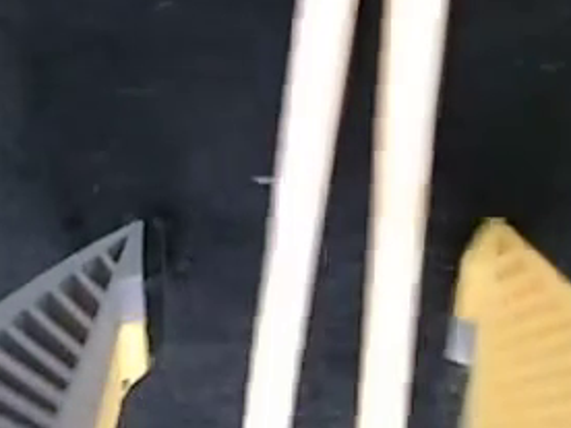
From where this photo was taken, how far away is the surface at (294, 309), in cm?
12 centimeters

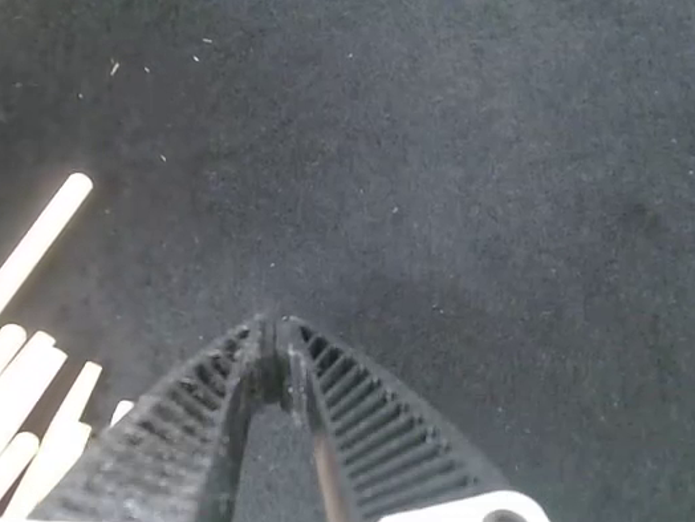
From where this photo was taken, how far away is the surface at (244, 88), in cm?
16 centimeters

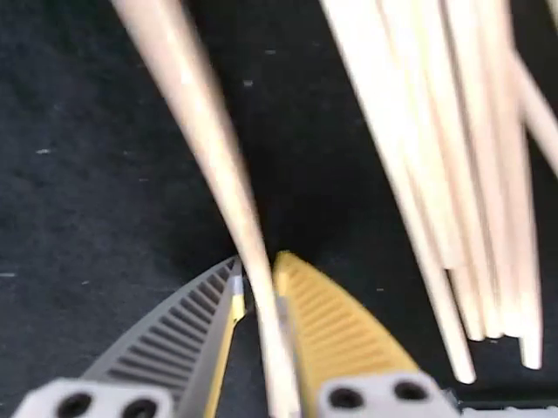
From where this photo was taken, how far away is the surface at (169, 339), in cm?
9 centimeters

